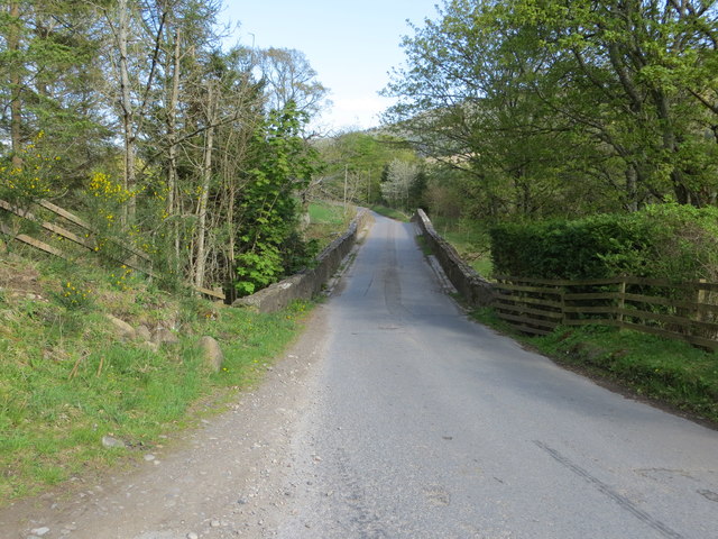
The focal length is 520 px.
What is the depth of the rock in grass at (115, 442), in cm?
474.2
